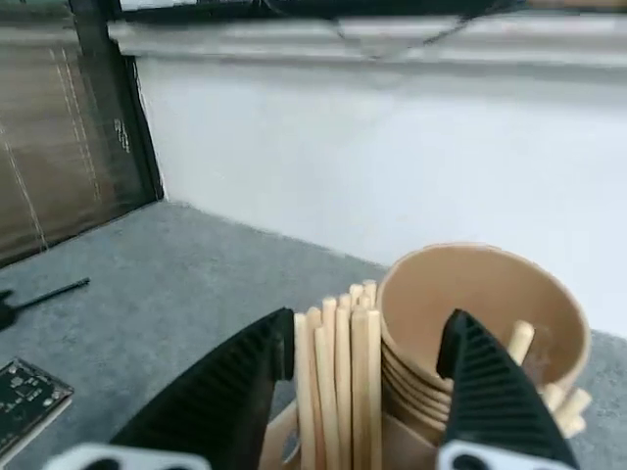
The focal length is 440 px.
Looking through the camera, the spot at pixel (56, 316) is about 42.3 cm away.
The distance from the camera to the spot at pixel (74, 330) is 40.5 cm.
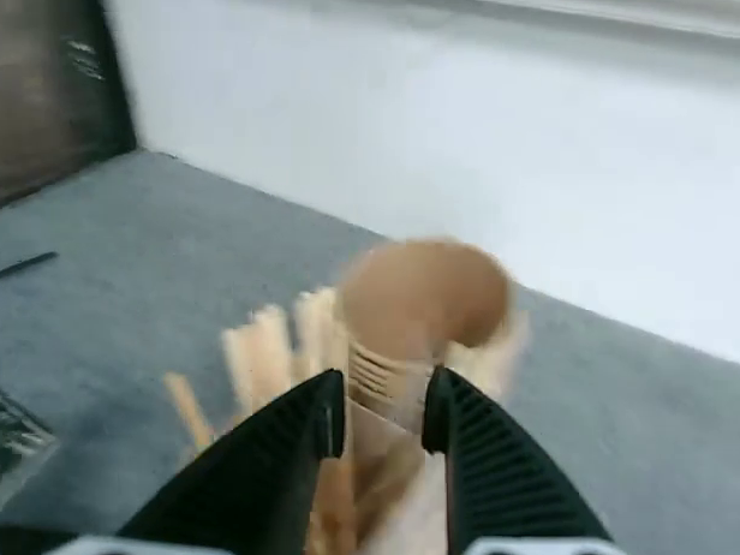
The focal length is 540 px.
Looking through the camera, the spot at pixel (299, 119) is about 55.3 cm away.
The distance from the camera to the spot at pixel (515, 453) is 9.5 cm.
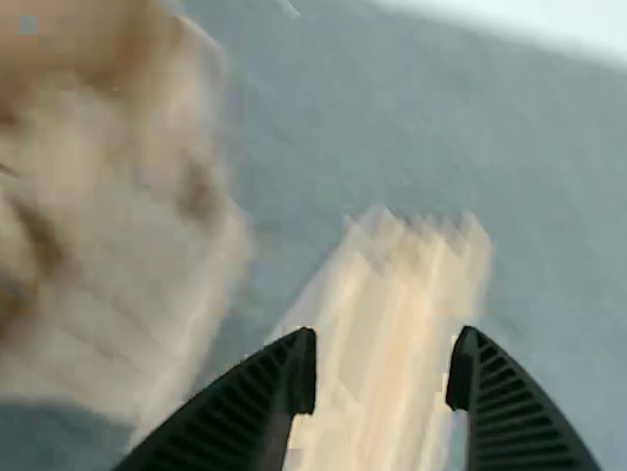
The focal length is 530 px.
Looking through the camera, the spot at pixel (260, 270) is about 32.2 cm away.
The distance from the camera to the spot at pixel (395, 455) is 28.6 cm.
